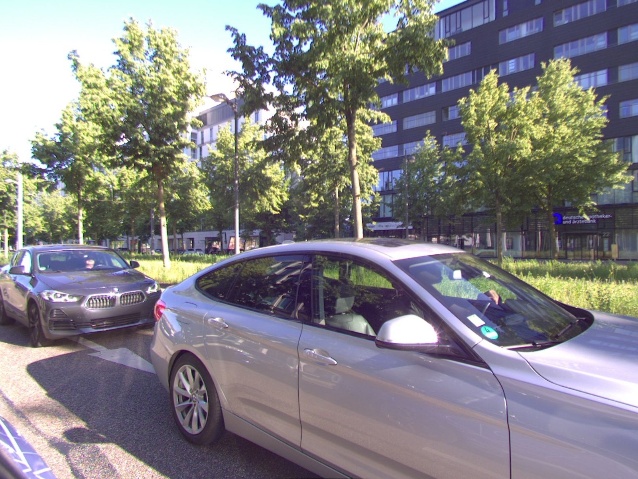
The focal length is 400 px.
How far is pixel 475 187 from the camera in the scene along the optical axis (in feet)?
59.4

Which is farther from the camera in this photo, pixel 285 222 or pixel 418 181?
pixel 285 222

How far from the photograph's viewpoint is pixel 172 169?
16336 millimetres

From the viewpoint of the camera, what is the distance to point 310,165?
25.0 metres

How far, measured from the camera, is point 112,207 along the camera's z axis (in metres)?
46.2

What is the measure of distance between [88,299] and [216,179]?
1063 inches

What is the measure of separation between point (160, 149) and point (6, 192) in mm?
28299

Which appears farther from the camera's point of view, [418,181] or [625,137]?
[625,137]

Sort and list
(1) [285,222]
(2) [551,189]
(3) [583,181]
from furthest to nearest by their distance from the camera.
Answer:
1. (1) [285,222]
2. (2) [551,189]
3. (3) [583,181]

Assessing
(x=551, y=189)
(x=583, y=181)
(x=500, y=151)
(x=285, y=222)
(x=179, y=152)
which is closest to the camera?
(x=179, y=152)

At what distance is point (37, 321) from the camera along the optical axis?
5898 millimetres

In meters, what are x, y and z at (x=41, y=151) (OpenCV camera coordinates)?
(-15.28, -4.73, 22.12)

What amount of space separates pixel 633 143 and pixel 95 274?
4341 centimetres

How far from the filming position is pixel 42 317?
5792 millimetres

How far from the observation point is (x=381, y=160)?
52.4m

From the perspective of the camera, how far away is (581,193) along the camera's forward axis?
84.8 feet

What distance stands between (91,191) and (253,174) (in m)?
11.0

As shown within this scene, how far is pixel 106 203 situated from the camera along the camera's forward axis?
166ft

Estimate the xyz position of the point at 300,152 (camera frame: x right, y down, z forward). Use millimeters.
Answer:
(-502, -2336, 11012)

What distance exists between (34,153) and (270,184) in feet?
48.2

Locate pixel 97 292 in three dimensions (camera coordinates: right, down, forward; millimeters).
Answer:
(-3323, 772, 6036)

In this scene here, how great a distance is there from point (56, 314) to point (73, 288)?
1.33 feet
